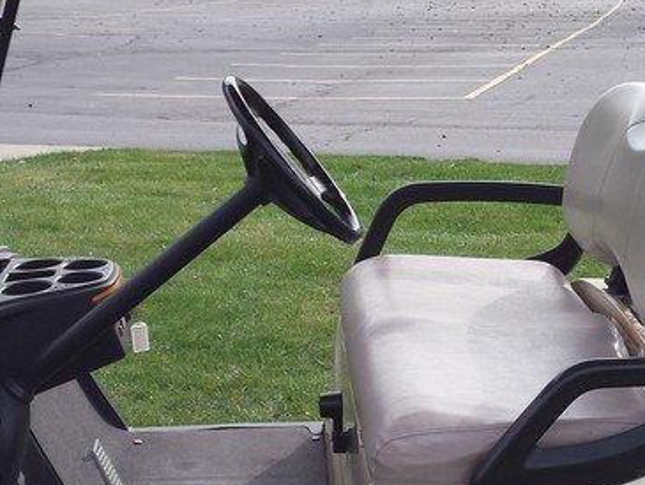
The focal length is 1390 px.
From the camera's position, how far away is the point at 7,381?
9.26 feet

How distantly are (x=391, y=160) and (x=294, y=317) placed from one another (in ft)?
11.4

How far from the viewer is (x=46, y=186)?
27.0 feet

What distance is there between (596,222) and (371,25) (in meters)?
18.9

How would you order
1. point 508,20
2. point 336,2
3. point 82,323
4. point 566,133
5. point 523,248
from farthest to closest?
point 336,2, point 508,20, point 566,133, point 523,248, point 82,323

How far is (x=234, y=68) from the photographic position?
16519mm

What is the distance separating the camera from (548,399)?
2.44 m

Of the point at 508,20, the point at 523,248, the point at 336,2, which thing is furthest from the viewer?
the point at 336,2

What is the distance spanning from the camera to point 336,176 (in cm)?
836

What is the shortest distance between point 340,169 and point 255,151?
18.9ft

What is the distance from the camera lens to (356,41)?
19250 millimetres

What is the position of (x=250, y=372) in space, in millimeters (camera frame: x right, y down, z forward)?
(-258, 466, 4975)

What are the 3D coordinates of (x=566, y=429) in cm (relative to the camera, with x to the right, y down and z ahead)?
(45, 35, 255)

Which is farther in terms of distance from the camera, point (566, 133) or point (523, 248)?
point (566, 133)

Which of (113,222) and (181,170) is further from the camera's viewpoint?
(181,170)

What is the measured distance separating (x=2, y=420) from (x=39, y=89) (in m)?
11.9

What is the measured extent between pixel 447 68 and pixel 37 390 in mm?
12983

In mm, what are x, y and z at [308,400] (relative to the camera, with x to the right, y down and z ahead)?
(-46, 533, 4664)

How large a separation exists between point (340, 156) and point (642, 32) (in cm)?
1134

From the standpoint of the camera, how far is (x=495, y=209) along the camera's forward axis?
7.38 m

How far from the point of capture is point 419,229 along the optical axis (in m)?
6.89

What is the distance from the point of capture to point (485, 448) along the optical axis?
2500mm

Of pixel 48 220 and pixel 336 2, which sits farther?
pixel 336 2
